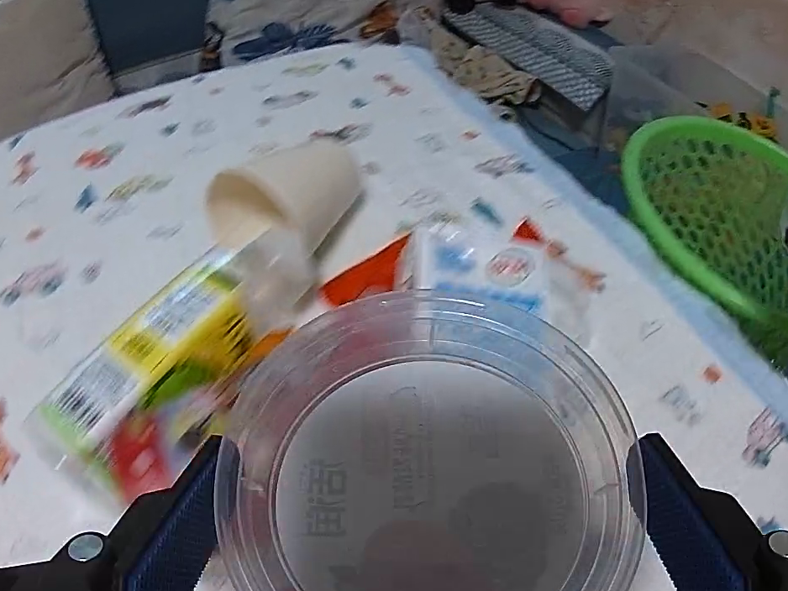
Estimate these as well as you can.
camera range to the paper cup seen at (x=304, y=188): 27.5 centimeters
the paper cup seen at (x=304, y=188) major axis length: 9.7 centimeters
